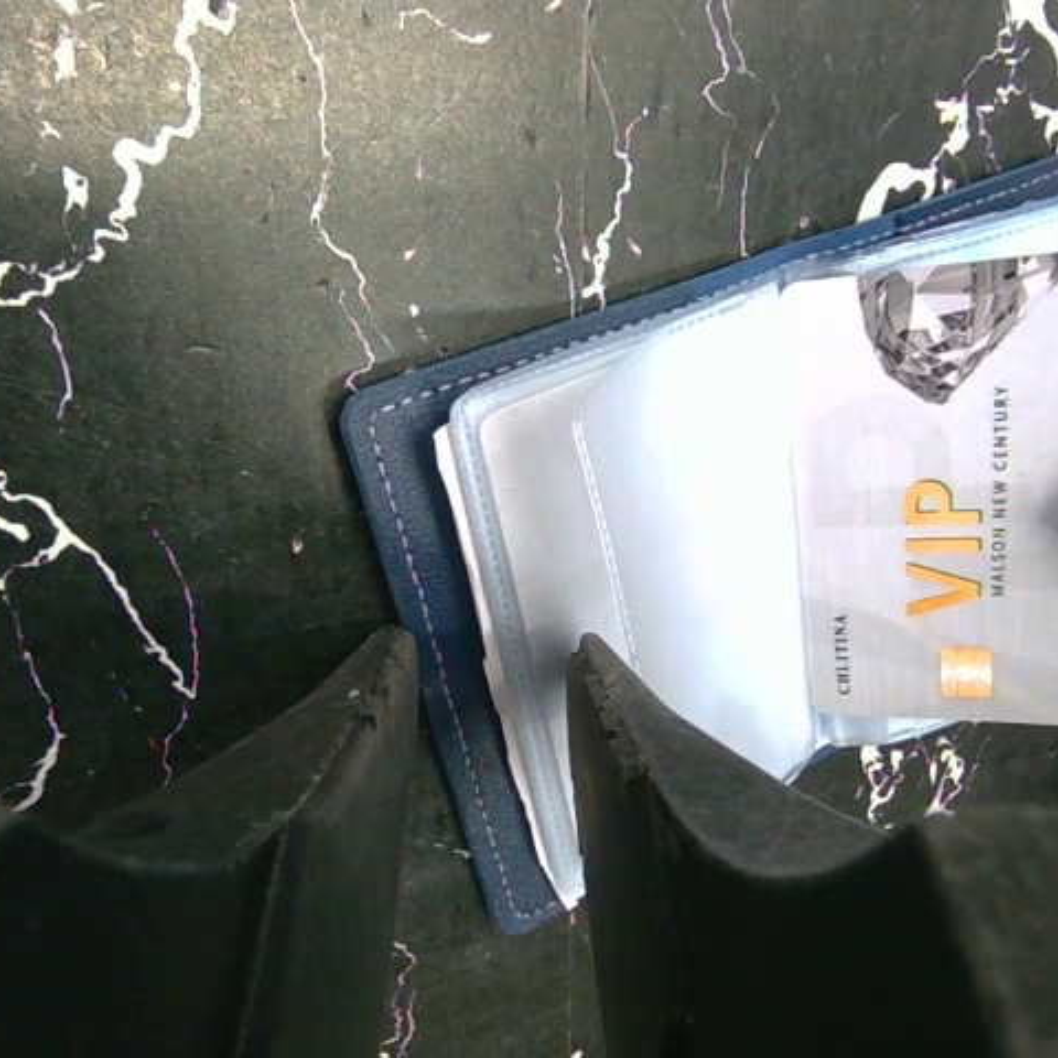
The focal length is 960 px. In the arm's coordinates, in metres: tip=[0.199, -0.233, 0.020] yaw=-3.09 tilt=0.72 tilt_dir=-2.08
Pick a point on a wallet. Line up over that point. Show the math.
Wallet: pixel (494, 397)
Going straight down, the gripper lands at: (482, 648)
Gap right in the picture ≈ 0.002 m
Gap up in the picture ≈ 0.039 m
Picture right, in the arm's axes = (cos(yaw), sin(yaw)) = (cos(-3.09), sin(-3.09)) = (-0.999, -0.052)
Picture up, in the arm's axes = (-sin(yaw), cos(yaw)) = (0.052, -0.999)
Move = gap right × picture right + gap up × picture up = 0.002 × (-0.999, -0.052) + 0.039 × (0.052, -0.999) = (0.000, -0.039) m
Goal = tip + move = (0.199, -0.233) + (0.000, -0.039) = (0.199, -0.272) m
Distance to move = √(0.000² + (-0.039)²) = 0.039 m
Lined up before moving (within 0.02 m)? 0.039 ≥ 0.02, so no
